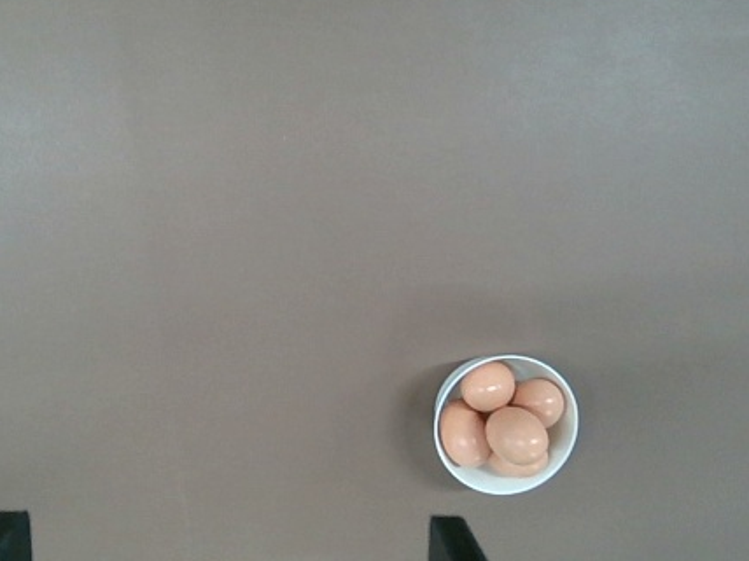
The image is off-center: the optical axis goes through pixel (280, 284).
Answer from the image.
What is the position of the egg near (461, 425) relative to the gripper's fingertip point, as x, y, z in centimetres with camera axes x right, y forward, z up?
(15.9, 39.3, -5.7)
